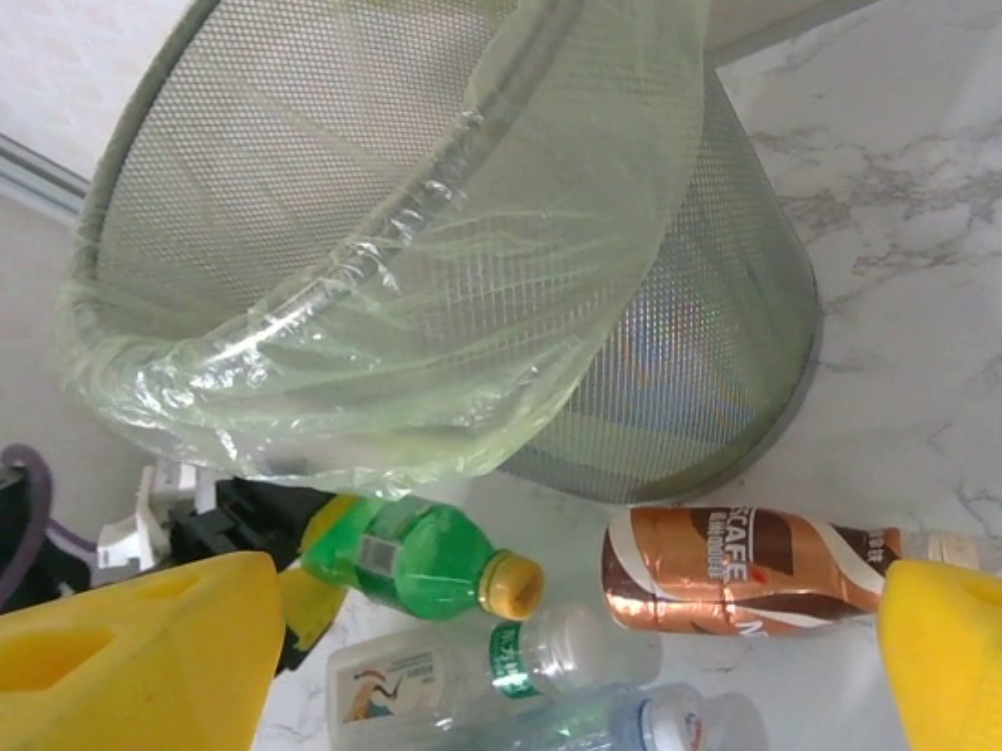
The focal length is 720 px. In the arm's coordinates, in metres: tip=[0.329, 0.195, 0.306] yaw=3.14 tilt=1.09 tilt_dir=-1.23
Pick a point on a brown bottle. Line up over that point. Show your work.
Brown bottle: pixel (753, 566)
Where the gripper would land: (961, 716)
Error right in the picture ≈ -0.062 m
Error up in the picture ≈ 0.058 m
Picture right, in the arm's axes = (cos(yaw), sin(yaw)) = (cos(3.14), sin(3.14)) = (-1.000, 0.002)
Picture up, in the arm's axes = (-sin(yaw), cos(yaw)) = (-0.002, -1.000)
Move = error right × picture right + error up × picture up = -0.062 × (-1.000, 0.002) + 0.058 × (-0.002, -1.000) = (0.062, -0.058) m
Goal = tip + move = (0.329, 0.195) + (0.062, -0.058) = (0.391, 0.137) m
Length of the move = √(0.062² + (-0.058)²) = 0.085 m
Lined up already (within 0.02 m)? 0.085 ≥ 0.02, so no
